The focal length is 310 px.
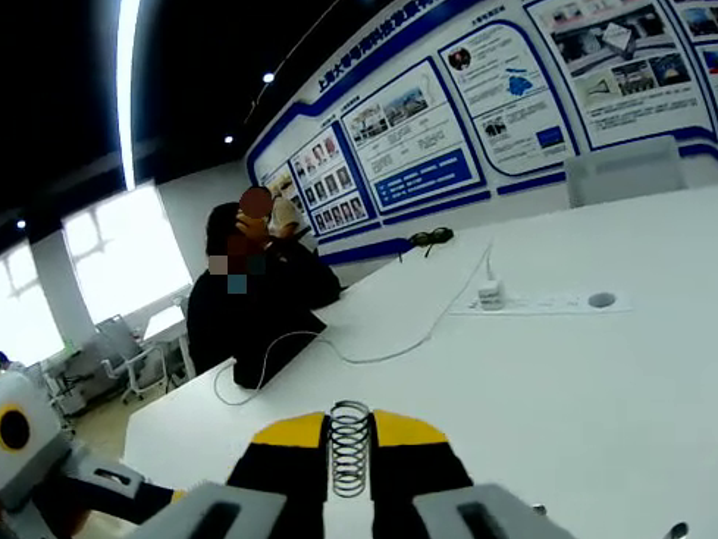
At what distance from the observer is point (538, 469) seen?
163 mm

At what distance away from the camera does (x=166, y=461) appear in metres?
0.315

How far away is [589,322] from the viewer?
292 mm

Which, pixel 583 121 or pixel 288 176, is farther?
pixel 288 176

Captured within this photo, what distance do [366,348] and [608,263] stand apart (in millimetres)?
435

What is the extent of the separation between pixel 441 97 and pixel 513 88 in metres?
0.588

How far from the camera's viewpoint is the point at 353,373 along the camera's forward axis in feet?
1.400

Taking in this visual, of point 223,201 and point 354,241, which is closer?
point 354,241

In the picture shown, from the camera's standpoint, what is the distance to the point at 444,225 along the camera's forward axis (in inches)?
102.51

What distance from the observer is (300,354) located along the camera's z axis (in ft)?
1.860

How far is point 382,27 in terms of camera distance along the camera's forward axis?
201.0cm

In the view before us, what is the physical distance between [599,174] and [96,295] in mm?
5254

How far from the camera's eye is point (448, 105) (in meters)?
2.017

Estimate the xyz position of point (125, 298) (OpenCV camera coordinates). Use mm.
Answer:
(-3381, 434, 3533)

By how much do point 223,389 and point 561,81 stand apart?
2227 mm

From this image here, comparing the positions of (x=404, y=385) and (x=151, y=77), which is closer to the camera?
(x=404, y=385)

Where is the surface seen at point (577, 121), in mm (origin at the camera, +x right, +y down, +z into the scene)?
(1372, -918, 1400)
